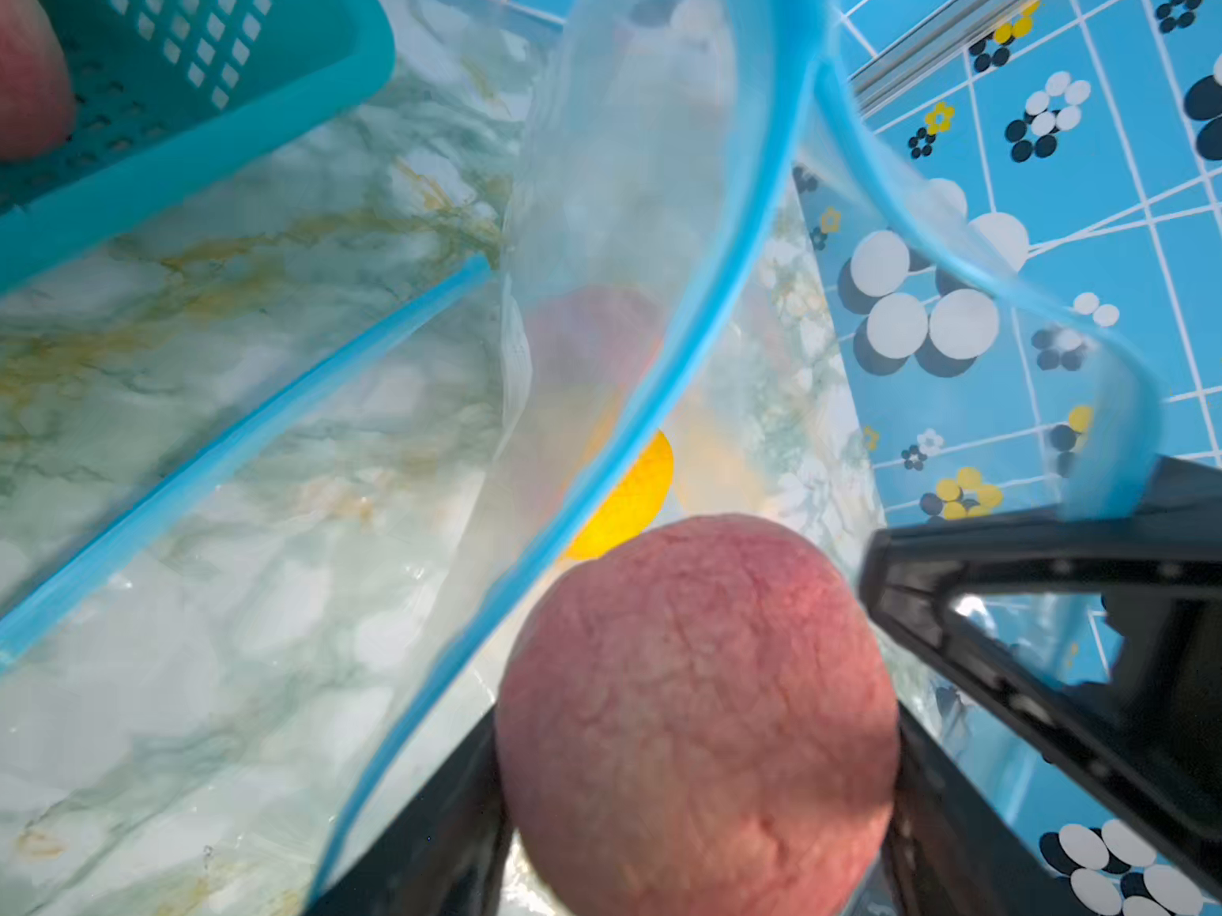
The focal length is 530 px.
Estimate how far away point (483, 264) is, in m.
0.344
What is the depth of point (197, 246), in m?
0.243
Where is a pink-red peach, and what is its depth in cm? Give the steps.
Pixel: (697, 718)
Edges: (495, 720), (898, 720)
Size in pixels = 898 - 495 = 403 px
Actual size ≈ 6.2 cm
Depth = focal length * actual size / size in pixels = 530 * 6.2 / 403 = 8.2 cm
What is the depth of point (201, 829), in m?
0.205
